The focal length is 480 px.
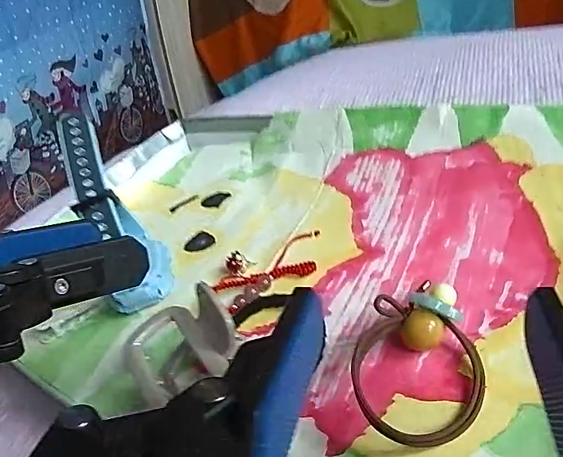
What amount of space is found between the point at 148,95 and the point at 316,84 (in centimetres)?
94.6

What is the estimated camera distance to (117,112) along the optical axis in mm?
1148

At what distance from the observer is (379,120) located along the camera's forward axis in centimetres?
31.3

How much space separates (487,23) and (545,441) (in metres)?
1.306

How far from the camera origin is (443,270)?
0.227 metres

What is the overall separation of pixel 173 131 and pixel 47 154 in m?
0.722

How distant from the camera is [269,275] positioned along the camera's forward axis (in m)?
0.260

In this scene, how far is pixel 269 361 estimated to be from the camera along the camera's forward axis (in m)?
0.095

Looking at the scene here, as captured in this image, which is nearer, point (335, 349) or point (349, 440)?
point (349, 440)

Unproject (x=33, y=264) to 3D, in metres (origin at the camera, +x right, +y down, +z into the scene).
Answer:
(-0.083, 0.014, 0.143)

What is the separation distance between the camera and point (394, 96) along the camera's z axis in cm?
40.9

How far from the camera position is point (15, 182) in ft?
2.982

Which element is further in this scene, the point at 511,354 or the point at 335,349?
the point at 335,349

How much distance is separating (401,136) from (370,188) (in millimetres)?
43

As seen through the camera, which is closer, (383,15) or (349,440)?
(349,440)

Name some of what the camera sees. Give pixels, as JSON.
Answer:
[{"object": "hair tie", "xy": [418, 375]}]

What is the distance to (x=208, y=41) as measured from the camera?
142.0cm

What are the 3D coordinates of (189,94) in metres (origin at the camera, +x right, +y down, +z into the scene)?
(-0.311, -0.414, 1.476)
